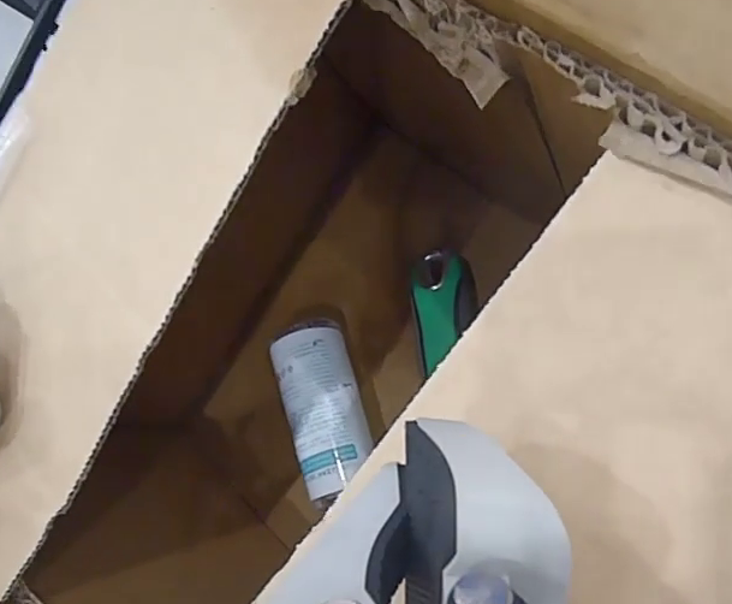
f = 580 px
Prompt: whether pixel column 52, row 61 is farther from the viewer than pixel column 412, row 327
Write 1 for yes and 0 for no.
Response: 0

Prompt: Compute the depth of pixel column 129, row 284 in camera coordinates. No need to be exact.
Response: approx. 19 centimeters

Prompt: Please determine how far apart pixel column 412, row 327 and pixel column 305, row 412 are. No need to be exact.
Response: approx. 7 centimeters

